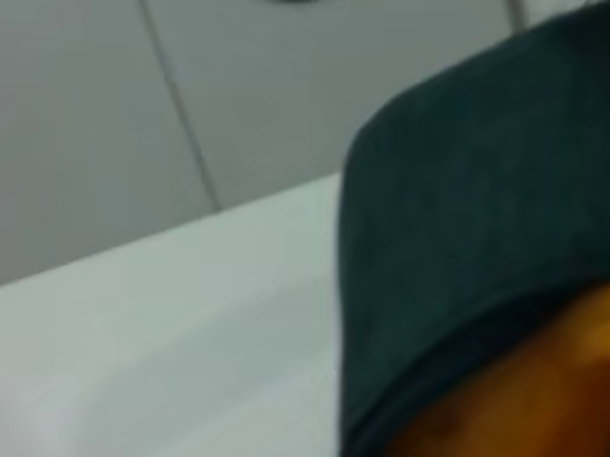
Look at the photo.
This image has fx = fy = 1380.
Question: hey which is further back, the spot at (234, 135) or the spot at (277, 250)
Reply in plain English.
Answer: Comparing the spot at (277, 250) and the spot at (234, 135), the more distant object is the spot at (234, 135).

Question: Give the depth of the spot at (284, 243) relative to the camera. (in m) Reply in plain English.
Answer: The spot at (284, 243) has a depth from the camera of 0.64 meters.

Question: Compare the spot at (101, 396) with the spot at (62, 44): which one is closer to the camera? Reply in plain English.
Answer: The spot at (101, 396) and the spot at (62, 44) differ in depth, and the closer of them is the spot at (101, 396).

Question: The spot at (99, 206) is how far from the camera? (in m) Reply in plain English.
Answer: Seen from the camera, the spot at (99, 206) lies at a depth of 1.50 meters.

Question: the depth at the spot at (407, 26)? (in m) Reply in plain English.
Answer: In camera coordinates, the spot at (407, 26) has a depth of 1.39 meters.

